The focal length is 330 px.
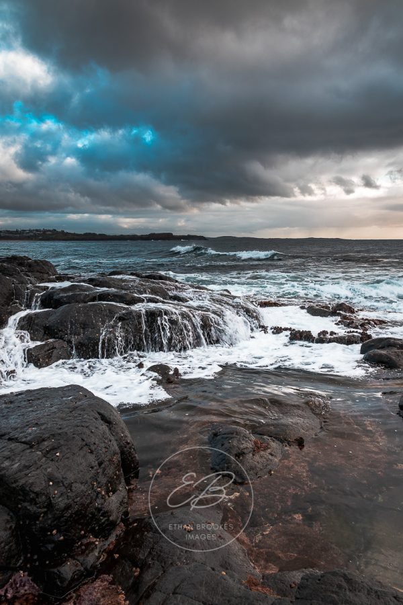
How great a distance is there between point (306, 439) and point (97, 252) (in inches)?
2784

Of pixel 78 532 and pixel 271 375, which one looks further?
pixel 271 375

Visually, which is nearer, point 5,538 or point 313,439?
point 5,538

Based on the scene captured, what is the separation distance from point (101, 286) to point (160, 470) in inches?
493

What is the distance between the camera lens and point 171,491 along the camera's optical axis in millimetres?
4676

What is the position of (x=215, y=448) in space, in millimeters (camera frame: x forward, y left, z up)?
(5570, -241, -2431)

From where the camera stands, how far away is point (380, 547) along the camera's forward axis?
3812mm

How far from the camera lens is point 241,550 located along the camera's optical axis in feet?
12.2

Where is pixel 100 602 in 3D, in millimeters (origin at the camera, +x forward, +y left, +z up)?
(3072, 932, -2765)

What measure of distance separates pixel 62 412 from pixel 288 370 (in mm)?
7378

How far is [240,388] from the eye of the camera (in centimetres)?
873

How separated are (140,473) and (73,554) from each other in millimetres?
1698

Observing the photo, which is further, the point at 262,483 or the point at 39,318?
the point at 39,318

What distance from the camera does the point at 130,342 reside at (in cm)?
1209

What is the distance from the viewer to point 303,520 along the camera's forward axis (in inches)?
166

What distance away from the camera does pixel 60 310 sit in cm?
1242

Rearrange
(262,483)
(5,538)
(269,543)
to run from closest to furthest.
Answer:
(5,538), (269,543), (262,483)

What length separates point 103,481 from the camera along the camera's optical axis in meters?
3.99

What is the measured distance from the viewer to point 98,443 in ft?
13.7

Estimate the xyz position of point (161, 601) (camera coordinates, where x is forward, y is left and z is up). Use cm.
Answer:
(290, 35, -260)

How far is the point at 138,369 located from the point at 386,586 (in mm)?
8133

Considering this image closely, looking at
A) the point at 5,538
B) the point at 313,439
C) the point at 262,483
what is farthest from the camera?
the point at 313,439

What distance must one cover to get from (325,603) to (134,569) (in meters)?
1.82
